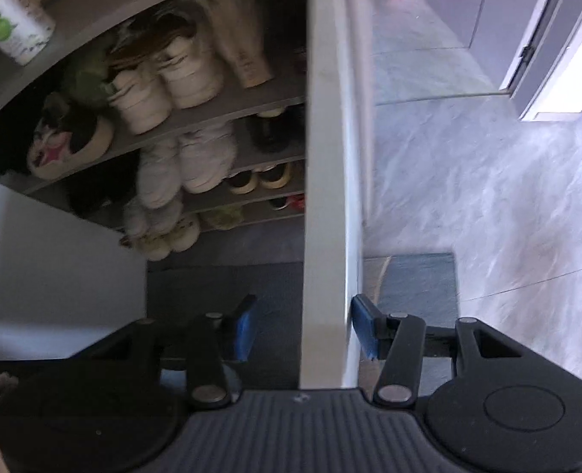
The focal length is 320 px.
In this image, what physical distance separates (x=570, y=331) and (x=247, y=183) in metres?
1.18

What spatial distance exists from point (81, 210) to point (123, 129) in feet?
0.92

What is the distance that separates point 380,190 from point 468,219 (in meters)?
0.33

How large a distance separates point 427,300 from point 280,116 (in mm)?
712

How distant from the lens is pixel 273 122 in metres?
0.59

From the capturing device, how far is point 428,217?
1.00 meters

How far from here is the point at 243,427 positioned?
0.163ft

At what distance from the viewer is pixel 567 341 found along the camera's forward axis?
0.75 meters

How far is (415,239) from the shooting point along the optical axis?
3.258 feet

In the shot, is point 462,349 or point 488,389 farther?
point 462,349

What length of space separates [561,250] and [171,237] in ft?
4.35

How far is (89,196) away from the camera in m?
0.66

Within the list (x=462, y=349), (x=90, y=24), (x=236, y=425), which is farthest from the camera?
(x=90, y=24)

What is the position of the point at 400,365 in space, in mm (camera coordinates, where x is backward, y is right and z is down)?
(-69, 26, 31)

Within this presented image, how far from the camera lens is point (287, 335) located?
100.6cm

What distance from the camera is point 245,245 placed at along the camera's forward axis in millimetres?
1143

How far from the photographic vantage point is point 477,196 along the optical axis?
3.187 feet

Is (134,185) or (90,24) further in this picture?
(134,185)

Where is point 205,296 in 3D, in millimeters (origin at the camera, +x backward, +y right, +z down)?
(-1117, -313, 216)

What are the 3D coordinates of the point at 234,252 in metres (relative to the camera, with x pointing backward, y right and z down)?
(-1.143, -0.203, 0.058)

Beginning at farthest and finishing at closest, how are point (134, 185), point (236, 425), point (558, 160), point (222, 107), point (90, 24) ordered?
point (558, 160) → point (134, 185) → point (222, 107) → point (90, 24) → point (236, 425)

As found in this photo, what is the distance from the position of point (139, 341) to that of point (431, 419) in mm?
75

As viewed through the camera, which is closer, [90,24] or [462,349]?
[462,349]
